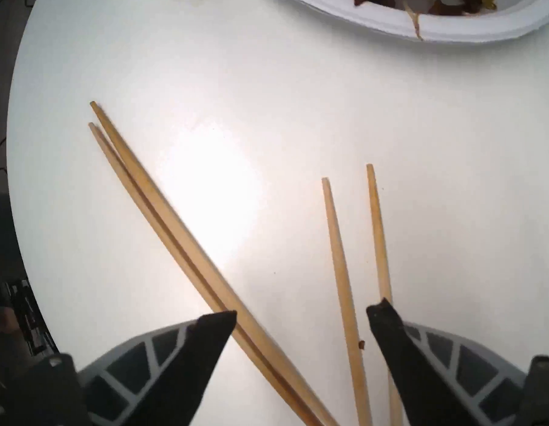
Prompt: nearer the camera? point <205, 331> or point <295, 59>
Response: point <205, 331>

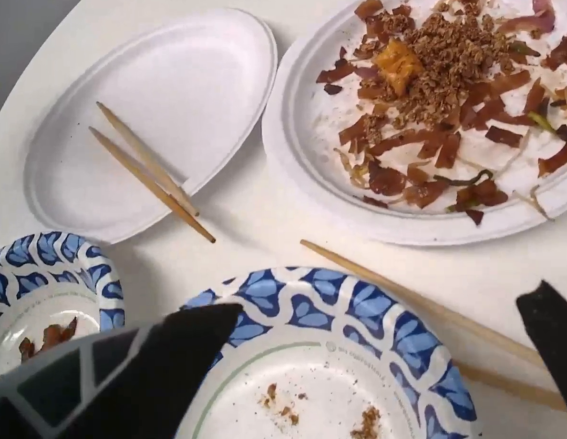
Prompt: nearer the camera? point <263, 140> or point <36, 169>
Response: point <263, 140>

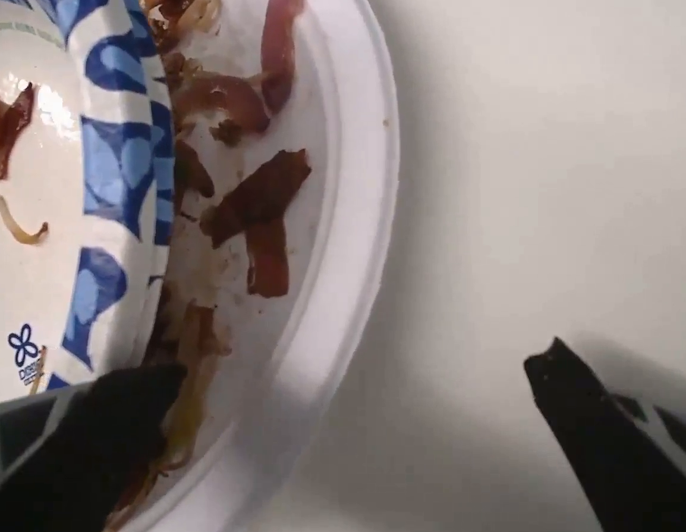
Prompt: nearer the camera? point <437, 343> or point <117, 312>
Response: point <117, 312>

